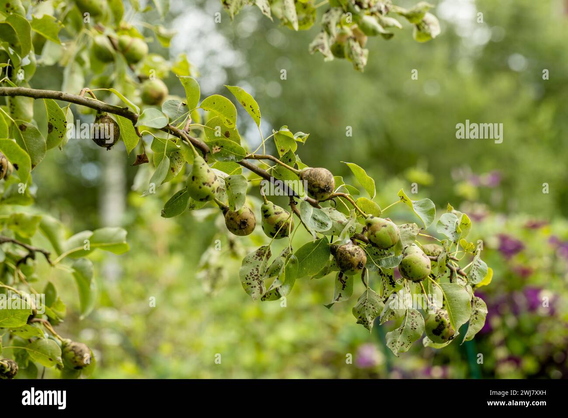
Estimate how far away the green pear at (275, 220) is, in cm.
153.3
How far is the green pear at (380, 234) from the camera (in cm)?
149.3
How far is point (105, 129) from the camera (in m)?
1.553
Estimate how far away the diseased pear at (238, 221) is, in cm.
156.2
